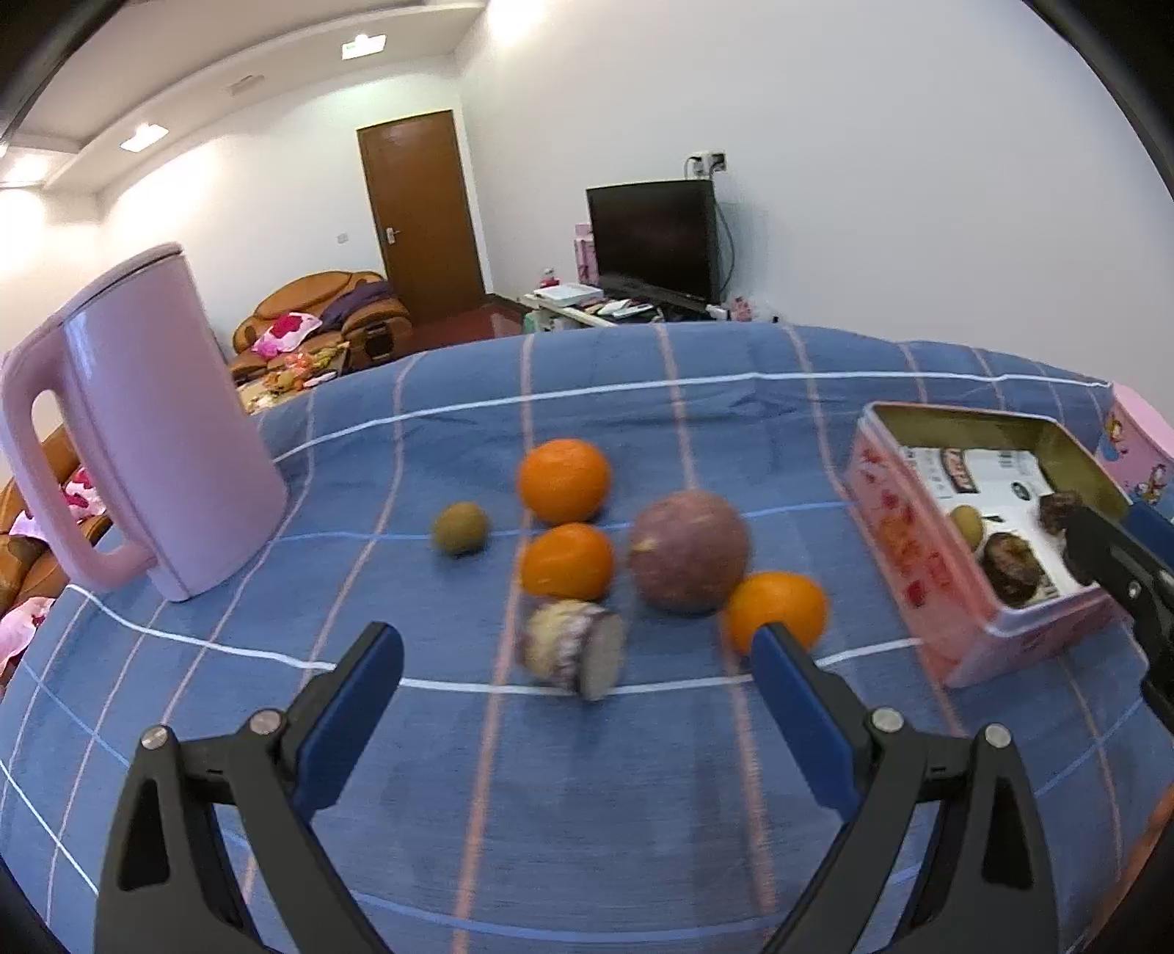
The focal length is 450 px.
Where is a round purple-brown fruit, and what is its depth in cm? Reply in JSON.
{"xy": [688, 551], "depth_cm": 15.5}
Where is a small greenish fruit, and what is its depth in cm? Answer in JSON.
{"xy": [460, 527], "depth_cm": 21.6}
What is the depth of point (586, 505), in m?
0.222
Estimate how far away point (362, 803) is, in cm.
12.1
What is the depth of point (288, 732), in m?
0.062
